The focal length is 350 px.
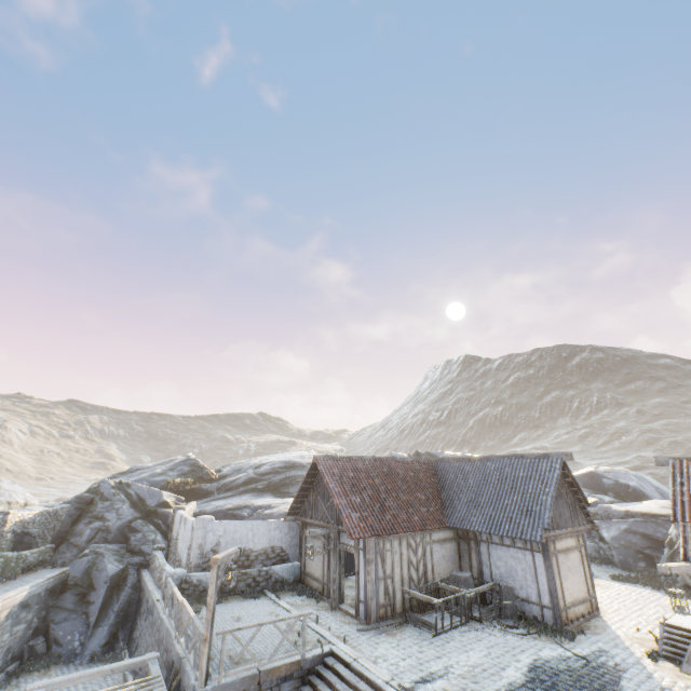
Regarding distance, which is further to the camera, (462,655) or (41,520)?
(41,520)

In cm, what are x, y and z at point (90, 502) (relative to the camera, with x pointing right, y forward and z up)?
(-1709, 2312, -1051)

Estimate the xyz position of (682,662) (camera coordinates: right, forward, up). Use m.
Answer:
(9.74, 9.98, -9.15)

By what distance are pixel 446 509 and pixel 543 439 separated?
7645 centimetres

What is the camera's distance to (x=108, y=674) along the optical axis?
10289 millimetres

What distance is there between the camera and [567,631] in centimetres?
1211

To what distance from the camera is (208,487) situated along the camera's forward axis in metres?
30.0

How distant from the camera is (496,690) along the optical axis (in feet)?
29.5

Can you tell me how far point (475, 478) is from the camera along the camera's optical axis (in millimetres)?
16969

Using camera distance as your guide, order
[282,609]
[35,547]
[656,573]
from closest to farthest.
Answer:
1. [282,609]
2. [656,573]
3. [35,547]

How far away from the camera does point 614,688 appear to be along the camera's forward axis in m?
9.10

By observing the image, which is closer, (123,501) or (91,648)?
(91,648)

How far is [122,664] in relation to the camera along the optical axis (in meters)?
10.5

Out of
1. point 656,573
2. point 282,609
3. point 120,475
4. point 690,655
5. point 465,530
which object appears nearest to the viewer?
point 690,655

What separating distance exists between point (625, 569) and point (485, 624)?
13.3m

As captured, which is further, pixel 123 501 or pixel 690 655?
pixel 123 501

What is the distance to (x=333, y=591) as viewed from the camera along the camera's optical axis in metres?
14.3

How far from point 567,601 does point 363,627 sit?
7.65m

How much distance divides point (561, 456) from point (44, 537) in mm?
30489

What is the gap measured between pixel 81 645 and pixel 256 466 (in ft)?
56.7

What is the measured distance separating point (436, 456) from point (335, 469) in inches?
889

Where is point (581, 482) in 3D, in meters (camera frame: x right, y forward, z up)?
(21.98, 32.19, -12.72)

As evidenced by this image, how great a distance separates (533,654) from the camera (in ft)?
35.2
